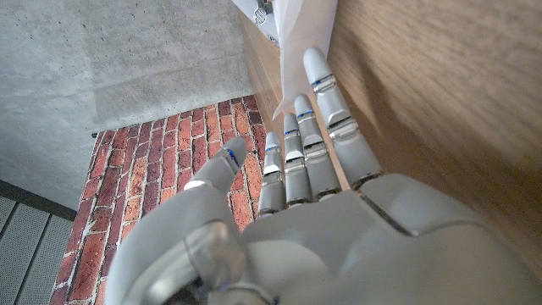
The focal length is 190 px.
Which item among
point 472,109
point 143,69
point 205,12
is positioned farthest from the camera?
point 143,69

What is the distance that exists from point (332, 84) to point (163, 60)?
98.5cm

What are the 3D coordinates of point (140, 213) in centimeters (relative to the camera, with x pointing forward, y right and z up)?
(71.7, -48.2, -19.7)

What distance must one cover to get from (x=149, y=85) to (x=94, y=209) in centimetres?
56.0

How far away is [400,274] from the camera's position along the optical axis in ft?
0.159

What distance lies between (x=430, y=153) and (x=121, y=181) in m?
1.015

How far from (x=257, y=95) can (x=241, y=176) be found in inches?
14.03

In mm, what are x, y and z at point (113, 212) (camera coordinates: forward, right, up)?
(743, -607, -198)

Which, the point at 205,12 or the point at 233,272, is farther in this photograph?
the point at 205,12

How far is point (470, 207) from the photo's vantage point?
0.323 ft

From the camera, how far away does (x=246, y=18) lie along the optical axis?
25.19 inches

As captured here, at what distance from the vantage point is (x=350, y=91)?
175 mm

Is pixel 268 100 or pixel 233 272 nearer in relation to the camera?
pixel 233 272

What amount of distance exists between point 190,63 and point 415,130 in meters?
0.998

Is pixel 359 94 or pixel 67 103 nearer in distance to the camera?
pixel 359 94

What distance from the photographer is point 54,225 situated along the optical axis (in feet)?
4.224

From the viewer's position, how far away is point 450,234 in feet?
0.165

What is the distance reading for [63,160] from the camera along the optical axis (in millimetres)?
1118

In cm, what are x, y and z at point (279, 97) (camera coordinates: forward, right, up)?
(46.0, 2.9, 13.6)

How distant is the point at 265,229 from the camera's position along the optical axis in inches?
2.61

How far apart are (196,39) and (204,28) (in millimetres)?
59

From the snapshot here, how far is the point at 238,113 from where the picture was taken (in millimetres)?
942

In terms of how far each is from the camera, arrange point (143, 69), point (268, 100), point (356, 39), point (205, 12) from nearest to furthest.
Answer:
point (356, 39) → point (268, 100) → point (205, 12) → point (143, 69)
